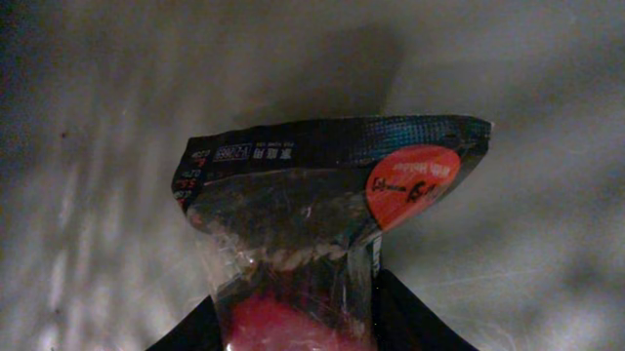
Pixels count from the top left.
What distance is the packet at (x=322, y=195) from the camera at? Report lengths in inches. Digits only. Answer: 2.7
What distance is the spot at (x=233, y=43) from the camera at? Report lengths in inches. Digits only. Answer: 3.7
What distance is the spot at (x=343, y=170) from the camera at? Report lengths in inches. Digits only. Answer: 2.7
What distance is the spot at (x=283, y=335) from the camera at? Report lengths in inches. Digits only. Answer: 2.6
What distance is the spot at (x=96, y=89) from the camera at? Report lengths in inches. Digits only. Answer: 4.2
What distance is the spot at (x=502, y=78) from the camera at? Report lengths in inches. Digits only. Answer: 3.1
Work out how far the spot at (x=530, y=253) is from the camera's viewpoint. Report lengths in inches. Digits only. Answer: 3.3
